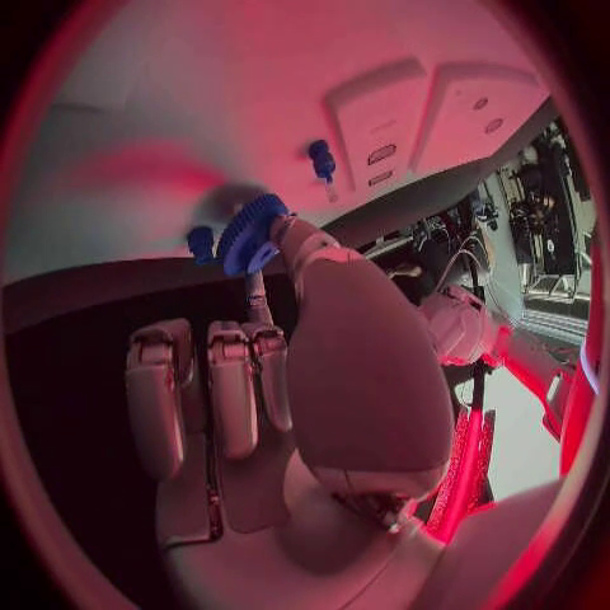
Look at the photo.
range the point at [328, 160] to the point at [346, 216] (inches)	6
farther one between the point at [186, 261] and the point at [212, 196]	point at [186, 261]
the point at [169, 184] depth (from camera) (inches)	3
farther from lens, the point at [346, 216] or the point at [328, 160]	point at [346, 216]
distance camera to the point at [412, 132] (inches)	3
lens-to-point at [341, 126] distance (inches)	3
